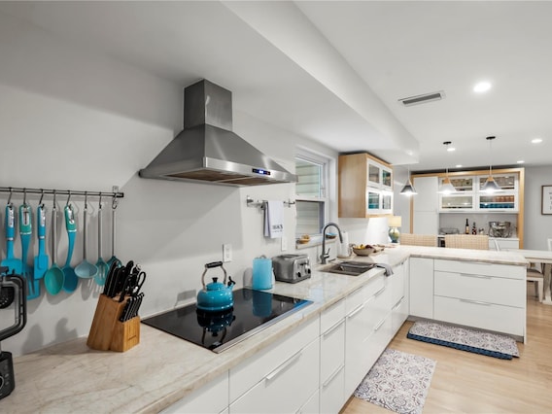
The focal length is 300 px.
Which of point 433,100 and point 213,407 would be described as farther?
point 433,100

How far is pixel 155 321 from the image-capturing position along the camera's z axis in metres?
1.41

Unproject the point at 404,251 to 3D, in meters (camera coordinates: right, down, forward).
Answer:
(1.63, 0.56, 3.79)

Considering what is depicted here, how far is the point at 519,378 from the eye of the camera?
2371 millimetres

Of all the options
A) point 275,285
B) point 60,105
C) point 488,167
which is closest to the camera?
point 60,105

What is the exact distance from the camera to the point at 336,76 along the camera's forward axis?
184 centimetres

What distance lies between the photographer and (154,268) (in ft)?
4.97

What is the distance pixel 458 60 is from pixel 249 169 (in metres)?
1.66

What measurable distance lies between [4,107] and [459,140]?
4.68 m

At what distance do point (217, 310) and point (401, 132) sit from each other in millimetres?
2894

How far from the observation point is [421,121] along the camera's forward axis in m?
3.29

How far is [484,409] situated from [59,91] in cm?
303

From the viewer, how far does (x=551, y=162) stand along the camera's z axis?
5.85m

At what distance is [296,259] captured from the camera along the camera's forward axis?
7.13 ft

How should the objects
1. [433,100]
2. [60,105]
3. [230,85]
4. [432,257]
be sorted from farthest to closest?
[432,257] → [433,100] → [230,85] → [60,105]

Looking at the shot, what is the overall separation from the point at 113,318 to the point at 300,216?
223 centimetres

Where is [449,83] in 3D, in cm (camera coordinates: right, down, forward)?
(135, -96, 232)

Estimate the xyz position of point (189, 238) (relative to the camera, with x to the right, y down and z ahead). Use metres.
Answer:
(-0.49, 0.18, 1.69)

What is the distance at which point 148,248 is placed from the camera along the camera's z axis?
149 centimetres

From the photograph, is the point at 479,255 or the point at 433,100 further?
the point at 479,255

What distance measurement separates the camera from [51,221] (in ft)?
3.82

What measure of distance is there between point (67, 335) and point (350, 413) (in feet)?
5.76

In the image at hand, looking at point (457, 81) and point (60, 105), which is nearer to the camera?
point (60, 105)
